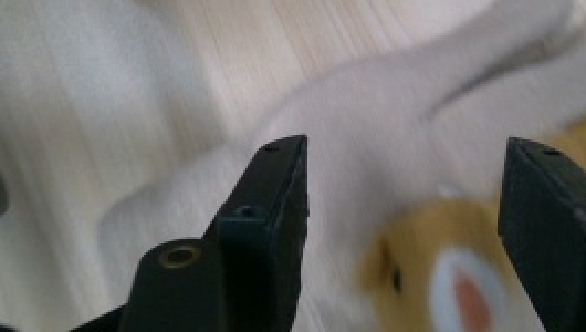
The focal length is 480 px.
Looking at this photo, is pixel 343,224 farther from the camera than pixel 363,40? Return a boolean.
false
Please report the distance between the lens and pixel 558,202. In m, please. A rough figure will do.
0.07 m
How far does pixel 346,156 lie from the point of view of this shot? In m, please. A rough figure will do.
0.13 m
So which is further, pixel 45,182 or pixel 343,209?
pixel 45,182
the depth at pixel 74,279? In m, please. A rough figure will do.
0.18 m
